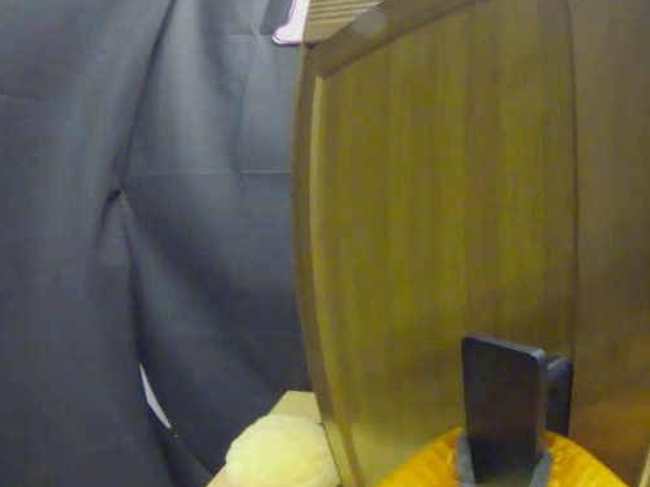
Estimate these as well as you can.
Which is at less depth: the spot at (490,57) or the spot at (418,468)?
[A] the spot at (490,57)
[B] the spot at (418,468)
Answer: [B]
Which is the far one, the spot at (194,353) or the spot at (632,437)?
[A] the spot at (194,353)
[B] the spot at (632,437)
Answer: [A]
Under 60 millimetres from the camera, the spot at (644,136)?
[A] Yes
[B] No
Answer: [B]
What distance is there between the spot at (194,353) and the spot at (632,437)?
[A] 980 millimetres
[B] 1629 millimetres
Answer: [A]
